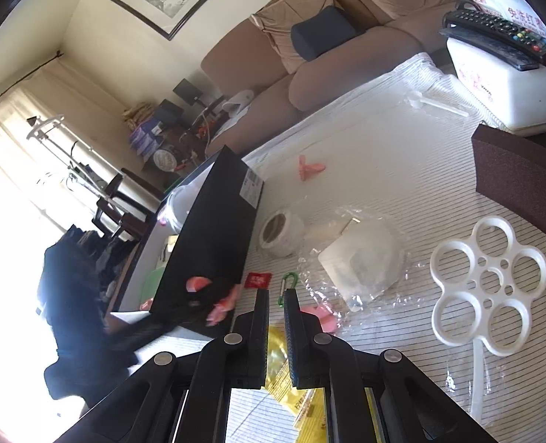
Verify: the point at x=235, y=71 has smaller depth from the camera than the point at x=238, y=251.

no

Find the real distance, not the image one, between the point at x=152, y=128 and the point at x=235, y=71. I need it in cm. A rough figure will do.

about 90 cm

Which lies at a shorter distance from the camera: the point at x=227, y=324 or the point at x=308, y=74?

the point at x=227, y=324

